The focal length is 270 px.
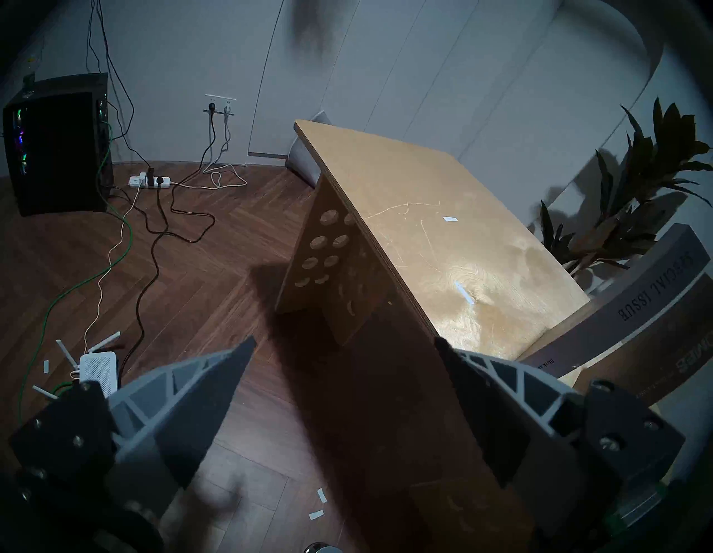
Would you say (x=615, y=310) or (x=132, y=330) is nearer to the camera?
(x=615, y=310)

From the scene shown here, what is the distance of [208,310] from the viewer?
3.321ft

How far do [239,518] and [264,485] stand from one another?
0.118 meters

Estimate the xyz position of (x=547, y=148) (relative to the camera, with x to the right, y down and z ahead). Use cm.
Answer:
(121.2, -76.9, 146.3)

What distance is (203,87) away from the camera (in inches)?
49.62

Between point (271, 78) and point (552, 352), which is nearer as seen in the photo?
point (552, 352)

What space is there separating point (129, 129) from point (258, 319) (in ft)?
4.134

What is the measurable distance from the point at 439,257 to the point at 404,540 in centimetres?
96.4

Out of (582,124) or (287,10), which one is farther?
(582,124)

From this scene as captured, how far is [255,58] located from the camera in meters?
1.260

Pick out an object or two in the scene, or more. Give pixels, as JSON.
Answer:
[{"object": "dark computer case", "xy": [57, 143]}]

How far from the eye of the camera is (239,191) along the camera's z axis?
1.537 m

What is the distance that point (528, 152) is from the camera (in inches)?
61.57

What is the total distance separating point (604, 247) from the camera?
110.9cm

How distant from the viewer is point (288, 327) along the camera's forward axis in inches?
43.78

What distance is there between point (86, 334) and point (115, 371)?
19.7cm

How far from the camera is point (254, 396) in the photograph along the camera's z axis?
89.0 cm

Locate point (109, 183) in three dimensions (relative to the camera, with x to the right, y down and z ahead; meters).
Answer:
(-1.154, -0.442, 1.120)
